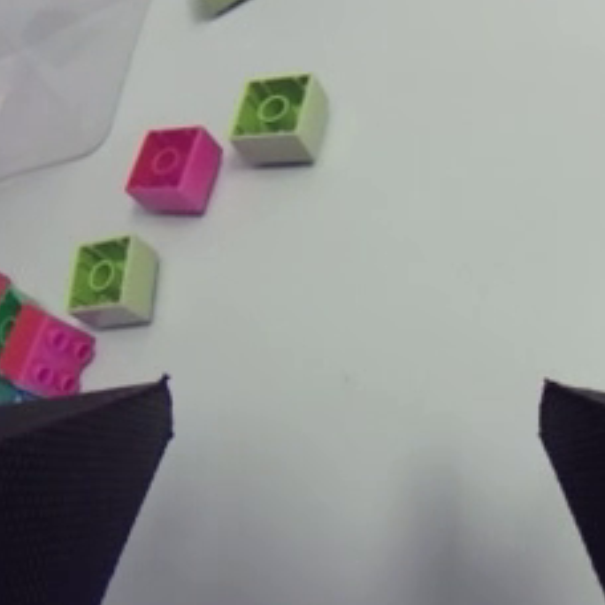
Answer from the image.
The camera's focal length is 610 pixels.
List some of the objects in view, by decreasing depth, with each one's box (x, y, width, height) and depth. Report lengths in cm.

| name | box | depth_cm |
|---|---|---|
| pink toy block | [127, 127, 93, 88] | 24.6 |
| light green toy block | [231, 74, 98, 93] | 24.3 |
| light green toy block | [69, 236, 90, 93] | 22.9 |

